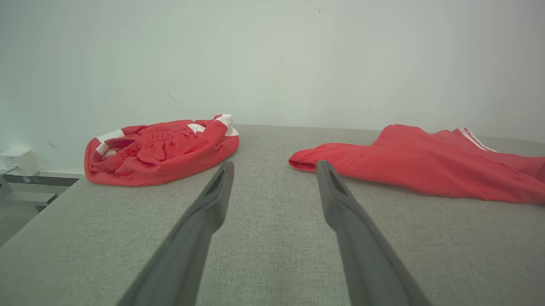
<question>How far away does the spot at column 182, row 28 sit from the point where this was shot? (in inches) Roughly is fine. Spell it out.</question>
<answer>Twenty inches</answer>
<question>How far away does the spot at column 369, row 66 sit from the point where this was shot? (in inches) Roughly is fine. Spell it out.</question>
<answer>Twenty-two inches</answer>
<question>How far away does the spot at column 160, row 55 sit from the point where this was shot? (in inches) Roughly is fine. Spell it out.</question>
<answer>Twenty-one inches</answer>
<question>How far away does the spot at column 238, row 243 sit from the point where this was shot? (in inches) Roughly is fine. Spell it out.</question>
<answer>Eight inches</answer>
<question>How far away does the spot at column 433, row 238 sit from the point where this was shot? (in inches) Roughly is fine. Spell it out.</question>
<answer>Nine inches</answer>
<question>How far away does the spot at column 470, row 230 sit from the point where this was shot? (in inches) Roughly is fine. Spell it out.</question>
<answer>Nine inches</answer>
